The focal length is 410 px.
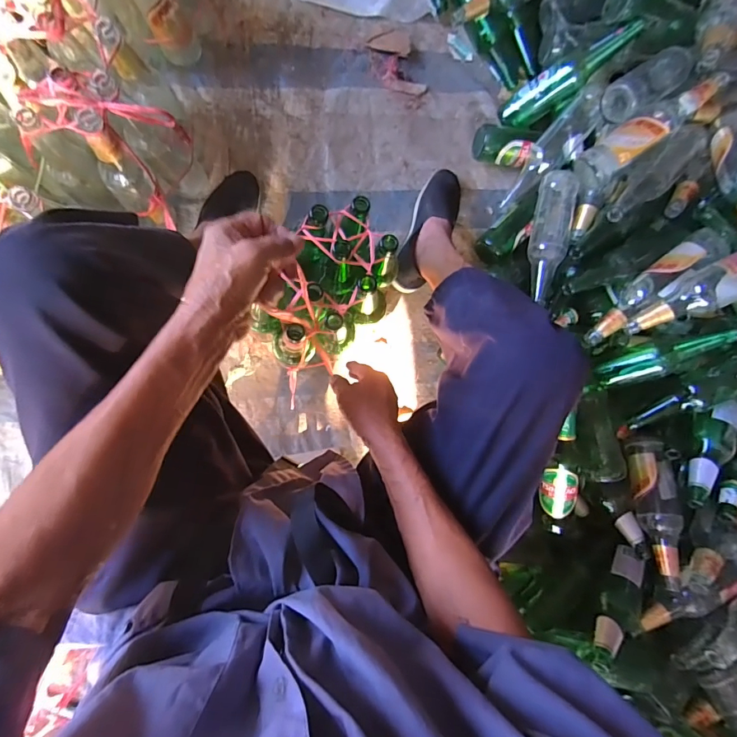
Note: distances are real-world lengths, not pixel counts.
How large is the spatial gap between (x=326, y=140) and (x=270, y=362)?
453mm

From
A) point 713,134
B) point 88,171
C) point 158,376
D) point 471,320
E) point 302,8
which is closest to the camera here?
point 158,376

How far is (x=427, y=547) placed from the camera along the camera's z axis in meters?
0.39

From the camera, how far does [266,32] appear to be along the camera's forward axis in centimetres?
81.1

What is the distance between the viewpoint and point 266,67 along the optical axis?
80.7 cm

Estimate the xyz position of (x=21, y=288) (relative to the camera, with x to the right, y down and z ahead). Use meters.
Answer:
(-0.258, -0.060, 0.305)

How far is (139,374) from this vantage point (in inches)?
12.06

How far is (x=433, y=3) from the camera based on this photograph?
0.84 meters

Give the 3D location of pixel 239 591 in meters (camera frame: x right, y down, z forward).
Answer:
(-0.106, 0.183, 0.336)

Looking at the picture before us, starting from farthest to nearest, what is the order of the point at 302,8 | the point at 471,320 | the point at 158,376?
the point at 302,8 > the point at 471,320 > the point at 158,376

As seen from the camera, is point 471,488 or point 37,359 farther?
point 471,488

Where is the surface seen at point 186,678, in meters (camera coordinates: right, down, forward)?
(-0.101, 0.172, 0.228)

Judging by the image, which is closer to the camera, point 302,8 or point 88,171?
point 88,171

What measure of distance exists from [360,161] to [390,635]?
814 millimetres

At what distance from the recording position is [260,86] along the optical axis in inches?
31.70

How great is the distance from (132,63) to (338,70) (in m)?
0.41

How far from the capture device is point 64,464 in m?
0.28

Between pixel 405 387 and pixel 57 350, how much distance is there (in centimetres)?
59.8

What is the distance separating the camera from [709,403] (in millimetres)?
703

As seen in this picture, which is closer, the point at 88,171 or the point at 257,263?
the point at 257,263

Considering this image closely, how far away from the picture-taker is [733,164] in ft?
2.28

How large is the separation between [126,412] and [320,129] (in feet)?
2.39

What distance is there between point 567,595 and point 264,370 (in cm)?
69.3
